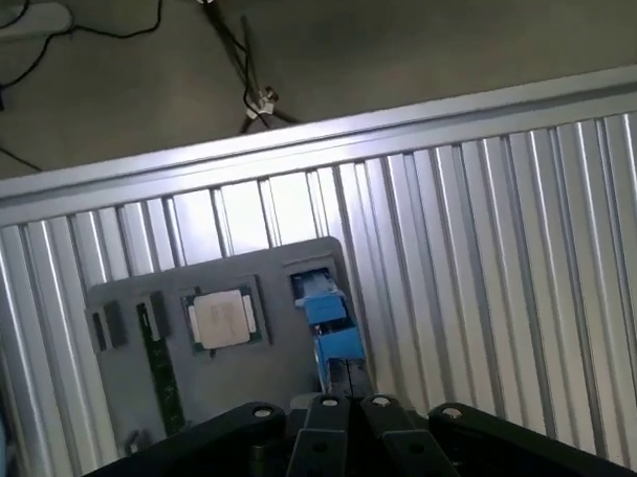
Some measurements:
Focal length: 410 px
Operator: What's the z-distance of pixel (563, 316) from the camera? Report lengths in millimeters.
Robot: 339 millimeters
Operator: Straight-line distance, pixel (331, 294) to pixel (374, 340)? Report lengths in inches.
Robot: 6.7 inches
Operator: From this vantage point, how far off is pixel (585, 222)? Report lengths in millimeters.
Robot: 338 millimeters
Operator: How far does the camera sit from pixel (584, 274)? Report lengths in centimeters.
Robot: 33.9 centimeters
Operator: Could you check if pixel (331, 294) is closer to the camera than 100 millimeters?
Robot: no
